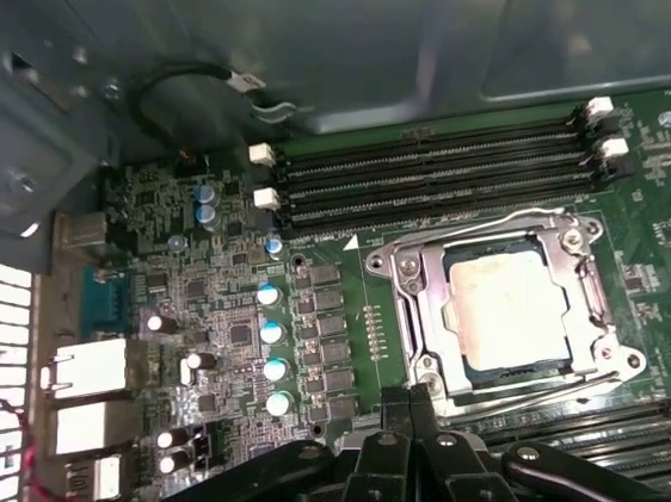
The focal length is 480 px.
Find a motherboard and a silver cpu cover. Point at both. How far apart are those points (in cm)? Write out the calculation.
Motherboard: at (551, 264), depth ≈ 19.2 cm
Silver cpu cover: at (516, 308), depth ≈ 18.5 cm
Offset in the image plane ≈ 2.3 cm
Depth offset = 19.2 - 18.5 = 0.7 cm
Straight-line distance = √(offset in the image plane² + depth offset²) = √(2.3² + 0.7²) = 2.4 cm
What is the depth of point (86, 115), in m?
0.154
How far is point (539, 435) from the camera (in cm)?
17.6
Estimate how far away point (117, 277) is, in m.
0.193
